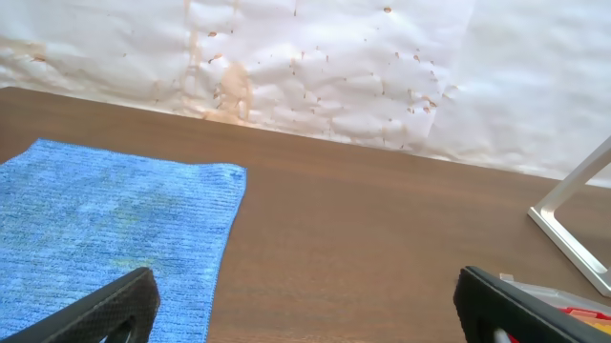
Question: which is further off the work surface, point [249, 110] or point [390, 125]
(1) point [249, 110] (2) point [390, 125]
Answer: 2

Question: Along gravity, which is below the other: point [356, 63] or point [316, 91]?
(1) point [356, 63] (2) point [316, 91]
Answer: 2

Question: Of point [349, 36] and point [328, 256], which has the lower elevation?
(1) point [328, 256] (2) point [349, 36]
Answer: 1

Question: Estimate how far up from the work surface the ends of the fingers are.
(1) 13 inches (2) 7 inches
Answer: 2

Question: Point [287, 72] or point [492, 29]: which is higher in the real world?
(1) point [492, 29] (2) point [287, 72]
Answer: 1

